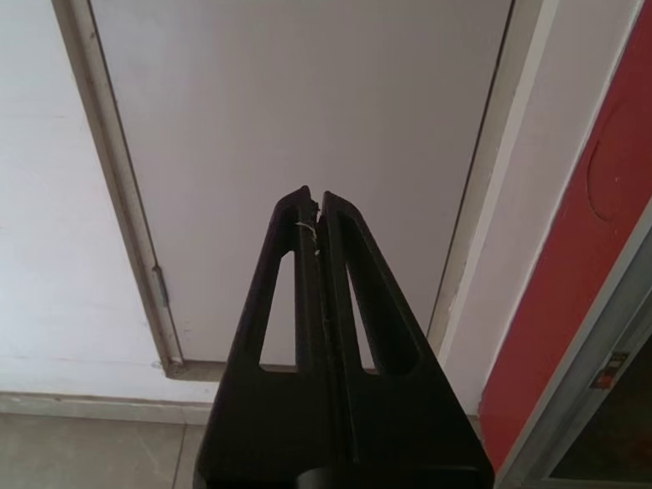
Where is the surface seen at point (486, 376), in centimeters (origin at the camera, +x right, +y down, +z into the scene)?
(28.9, 24.0, 104.0)

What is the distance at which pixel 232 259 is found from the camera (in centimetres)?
89.3

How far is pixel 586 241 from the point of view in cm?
68.8

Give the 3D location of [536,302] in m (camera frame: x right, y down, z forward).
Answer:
(0.304, 0.084, 0.835)

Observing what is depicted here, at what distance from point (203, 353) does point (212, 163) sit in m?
0.472

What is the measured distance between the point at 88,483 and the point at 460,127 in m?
0.995

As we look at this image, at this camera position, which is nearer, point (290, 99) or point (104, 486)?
point (290, 99)

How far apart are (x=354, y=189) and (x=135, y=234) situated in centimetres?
35.6

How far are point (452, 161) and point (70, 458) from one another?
0.982 metres

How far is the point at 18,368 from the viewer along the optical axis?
106.8 centimetres

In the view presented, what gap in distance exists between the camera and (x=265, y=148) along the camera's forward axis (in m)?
0.745

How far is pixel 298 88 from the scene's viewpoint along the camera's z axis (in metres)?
0.684

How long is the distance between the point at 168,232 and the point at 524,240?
53.3 centimetres

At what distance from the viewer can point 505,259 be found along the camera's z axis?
84.4 cm

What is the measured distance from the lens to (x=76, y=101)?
0.659m

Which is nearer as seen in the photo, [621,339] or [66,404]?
[621,339]

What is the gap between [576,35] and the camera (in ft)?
2.014

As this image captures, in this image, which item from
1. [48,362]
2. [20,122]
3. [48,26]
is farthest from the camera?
[48,362]

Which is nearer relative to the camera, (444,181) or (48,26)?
(48,26)

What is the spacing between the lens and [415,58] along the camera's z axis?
66.0 centimetres

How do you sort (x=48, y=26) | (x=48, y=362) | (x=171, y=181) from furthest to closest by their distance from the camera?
(x=48, y=362) → (x=171, y=181) → (x=48, y=26)

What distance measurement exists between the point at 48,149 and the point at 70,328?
40.6 cm

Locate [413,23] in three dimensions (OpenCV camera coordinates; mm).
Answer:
(98, -252, 631)
